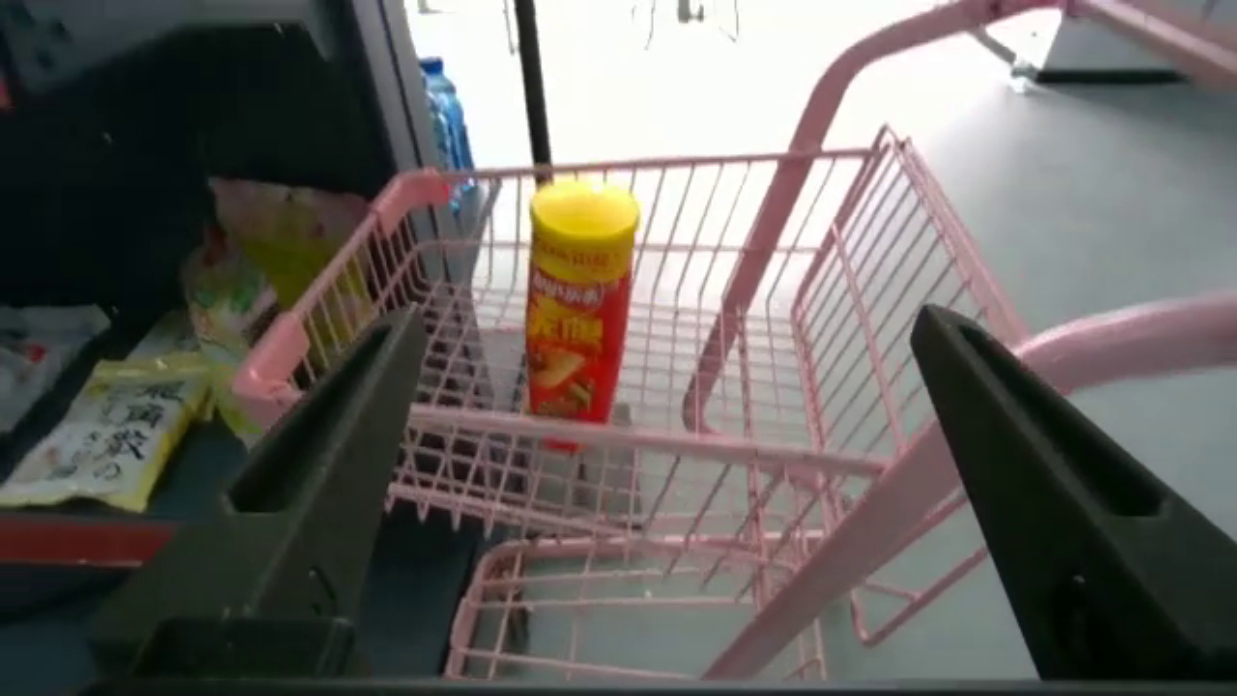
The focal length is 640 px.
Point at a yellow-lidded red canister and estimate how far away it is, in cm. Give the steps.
Location: (586, 213)
Endpoints: (529, 300), (629, 303)
Size in pixels = √((629 - 529)² + (303 - 300)²) = 100 px
True size ≈ 6.3 cm
Distance from the camera = focal length · true size / size in pixels = 640 · 6.3 / 100 = 40.3 cm
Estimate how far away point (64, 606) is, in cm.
86.6
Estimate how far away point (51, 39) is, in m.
0.28
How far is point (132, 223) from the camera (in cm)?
64.9
